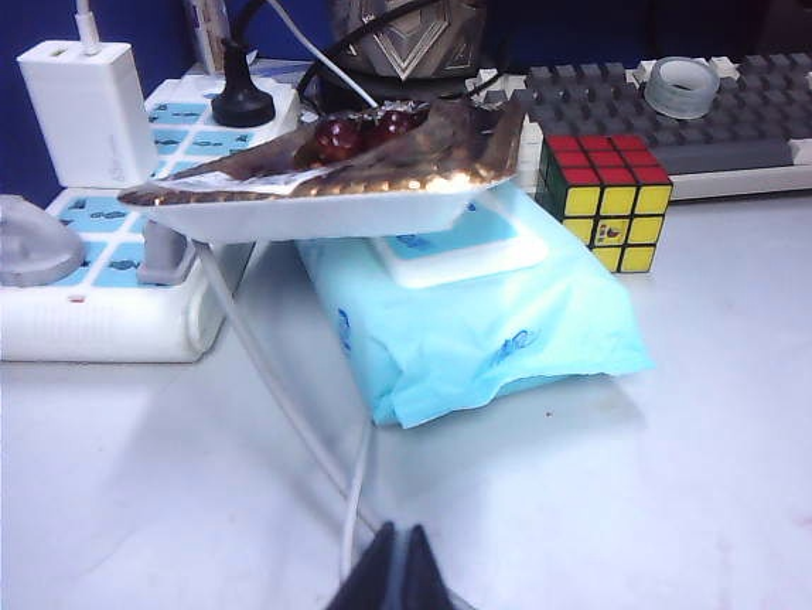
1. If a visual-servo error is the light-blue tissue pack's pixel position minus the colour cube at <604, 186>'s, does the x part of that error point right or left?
Left.
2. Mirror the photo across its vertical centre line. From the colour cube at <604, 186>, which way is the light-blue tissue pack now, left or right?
Right.
